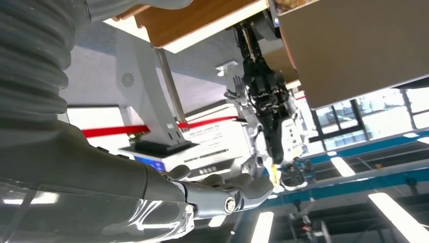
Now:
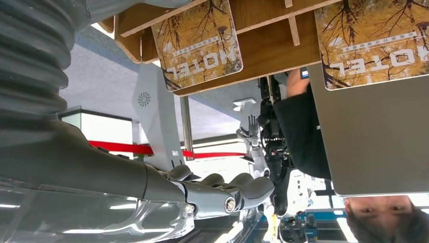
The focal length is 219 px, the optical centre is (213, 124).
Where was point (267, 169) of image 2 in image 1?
[259, 124]
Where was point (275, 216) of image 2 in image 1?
[274, 166]
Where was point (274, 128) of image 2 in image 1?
[260, 84]
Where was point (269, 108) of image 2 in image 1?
[252, 66]
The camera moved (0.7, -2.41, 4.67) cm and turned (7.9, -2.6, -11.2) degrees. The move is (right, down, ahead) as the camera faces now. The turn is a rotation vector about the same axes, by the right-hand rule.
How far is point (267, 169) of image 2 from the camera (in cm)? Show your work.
Same point in image 1: (259, 124)
Lens distortion: small
With the camera's turn undone = (259, 124) rotated by (-7.9, 2.6, 11.2) degrees = (266, 165)
Shift in y = 165 − 169 = -4 px, too small to triangulate
Estimated depth ≈ 177.0 cm
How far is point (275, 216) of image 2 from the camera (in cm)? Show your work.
Same point in image 1: (274, 166)
Lens distortion: small
With the camera's turn undone = (274, 166) rotated by (-7.9, 2.6, 11.2) degrees = (275, 212)
Shift in y = 212 − 216 = -4 px, too small to triangulate
Estimated depth ≈ 181.5 cm
